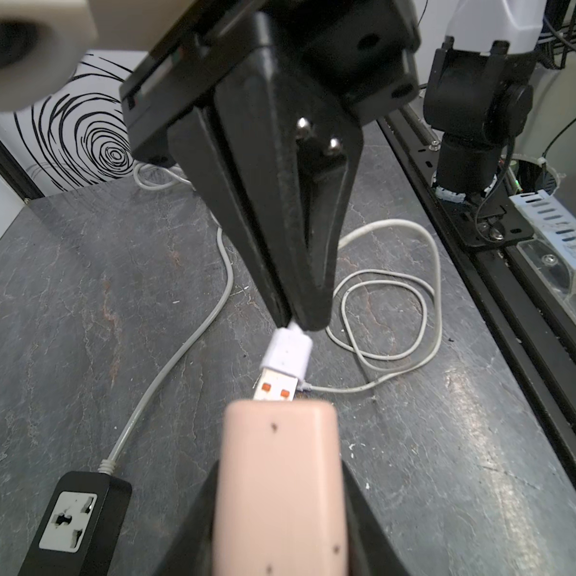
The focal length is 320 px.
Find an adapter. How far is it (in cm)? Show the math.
Pixel: (282, 474)
Opposite edges: (217, 487), (344, 487)
Size in pixels = 344 - 217 = 127 px
True size ≈ 2.6 cm
Depth = focal length * true size / size in pixels = 320 * 2.6 / 127 = 6.6 cm
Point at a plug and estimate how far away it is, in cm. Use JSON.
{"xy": [286, 356], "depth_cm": 10.7}
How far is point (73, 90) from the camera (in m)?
0.584
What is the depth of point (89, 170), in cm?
68.9
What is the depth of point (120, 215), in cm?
55.3
